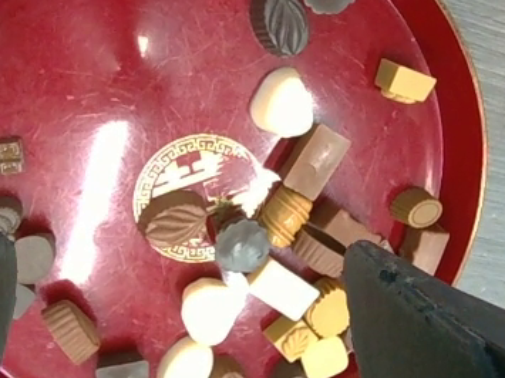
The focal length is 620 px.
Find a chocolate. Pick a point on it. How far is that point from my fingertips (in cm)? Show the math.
Where the fingertips would meet: at (177, 248), depth: about 14.9 cm
Chocolate: at (319, 149), depth: about 30.9 cm
Ahead = object depth - fingertip depth = 30.9 - 14.9 = 16.0 cm
Right of the fingertips: about 6.9 cm
Down from the fingertips: about -3.0 cm
Total distance = sqrt(ahead^2 + right^2 + down^2) = sqrt(16.0^2 + 6.9^2 + (-3.0)^2) = 17.7 cm
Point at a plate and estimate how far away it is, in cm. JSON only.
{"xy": [88, 53], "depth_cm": 28.9}
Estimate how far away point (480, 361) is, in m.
0.08
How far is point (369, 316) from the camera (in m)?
0.13
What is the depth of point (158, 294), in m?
0.33
